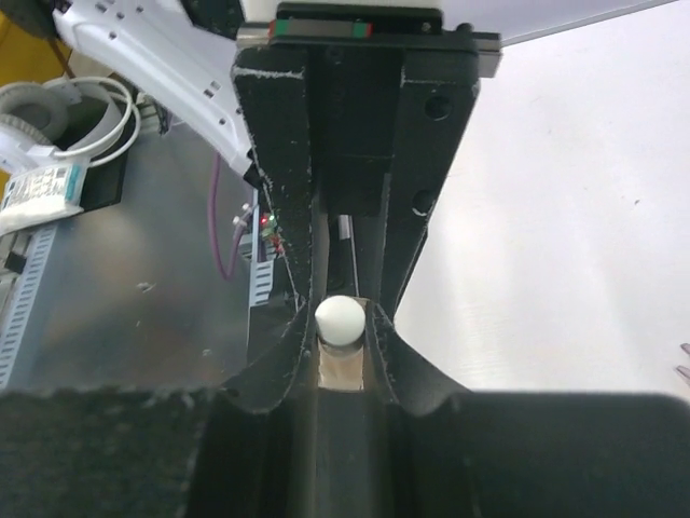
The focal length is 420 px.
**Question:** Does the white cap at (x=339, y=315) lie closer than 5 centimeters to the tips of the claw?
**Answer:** yes

